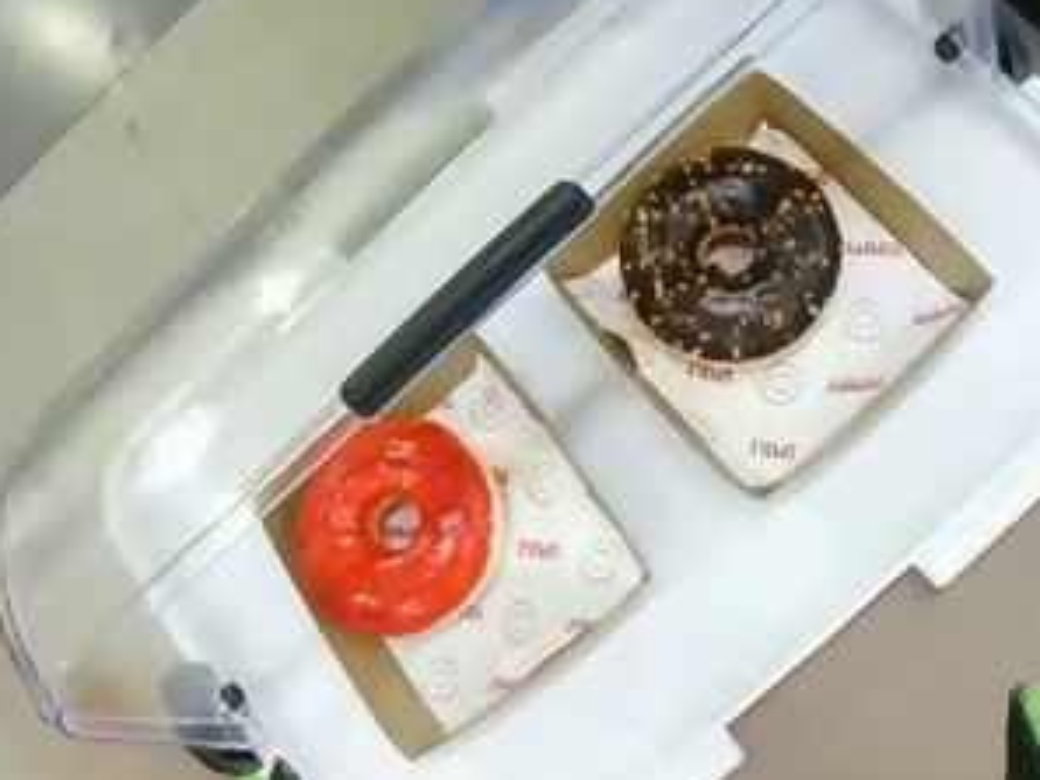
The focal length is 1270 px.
Prompt: I'm about to grab the chocolate donut seen at (x=733, y=246). How wide is it?
Response: Just about 0.092 m.

Prompt: What distance is the brown card box seen at (x=835, y=145) from the camera at?
Response: The brown card box seen at (x=835, y=145) sits about 0.516 m away.

Prompt: how far apart the chocolate donut seen at (x=733, y=246) and the brown card box seen at (x=835, y=145)
Response: Estimated: 0.061 m.

